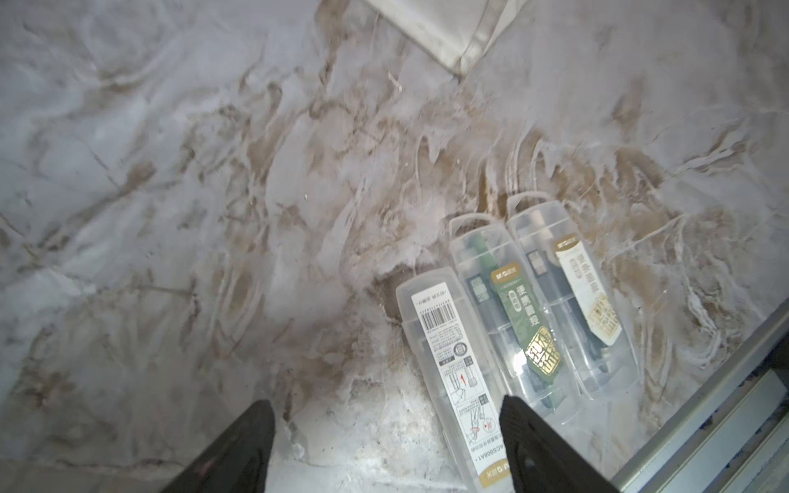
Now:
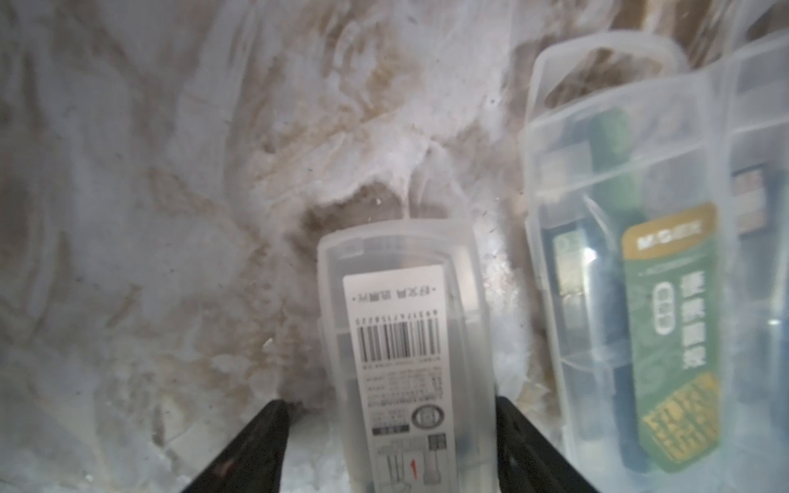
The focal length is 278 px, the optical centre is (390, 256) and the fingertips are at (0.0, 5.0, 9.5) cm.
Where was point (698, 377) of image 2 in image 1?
[539, 329]
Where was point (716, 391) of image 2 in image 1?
[549, 335]
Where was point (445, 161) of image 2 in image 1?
[428, 254]
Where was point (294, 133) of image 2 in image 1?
[369, 247]
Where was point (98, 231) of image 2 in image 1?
[279, 292]
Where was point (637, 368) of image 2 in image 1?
[514, 328]
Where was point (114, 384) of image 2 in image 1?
[268, 378]
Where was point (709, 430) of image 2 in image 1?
[555, 355]
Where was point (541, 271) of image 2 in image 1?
[470, 296]
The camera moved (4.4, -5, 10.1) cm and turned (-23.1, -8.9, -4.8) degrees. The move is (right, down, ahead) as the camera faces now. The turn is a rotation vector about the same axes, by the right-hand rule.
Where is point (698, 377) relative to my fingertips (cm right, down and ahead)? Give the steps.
Same point in image 1: (539, 329)
Lens distortion: small
With the camera's turn undone = (539, 329) rotated by (23.1, 8.9, 4.8) degrees = (591, 231)
Parallax in y = 231 − 377 = -146 px
Pixels from centre = 231 − 256 = -25 px
Depth = (focal length × move down − pixels from centre × move ahead) ÷ parallax = (278 × (-5) − (-25) × 10.1) ÷ (-146) = (-1390 − (-252.5)) ÷ (-146) = -1137.5 ÷ (-146) = 7.8 cm
Right of the camera ≈ 8.7 cm
Down from the camera ≈ 3.2 cm
Offset = (right, down, depth) − fingertips = (8.7, 3.2, 7.8) − (0.0, 5.0, 9.5) = (8.7, -1.8, -1.7) cm
Would closing now pinch that exact spot? no
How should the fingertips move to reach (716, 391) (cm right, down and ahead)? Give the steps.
Same point in image 1: (549, 335)
Lens distortion: small
With the camera's turn undone = (549, 335) rotated by (23.1, 8.9, 4.8) degrees = (601, 239)
Parallax in y = 239 − 391 = -152 px
Pixels from centre = 239 − 256 = -17 px
Depth = (focal length × move down − pixels from centre × move ahead) ÷ parallax = (278 × (-5) − (-17) × 10.1) ÷ (-152) = (-1390 − (-171.7)) ÷ (-152) = -1218.3 ÷ (-152) = 8.0 cm
Right of the camera ≈ 9.5 cm
Down from the camera ≈ 3.6 cm
Offset = (right, down, depth) − fingertips = (9.5, 3.6, 8.0) − (0.0, 5.0, 9.5) = (9.5, -1.4, -1.5) cm
Would closing now pinch that exact spot? no
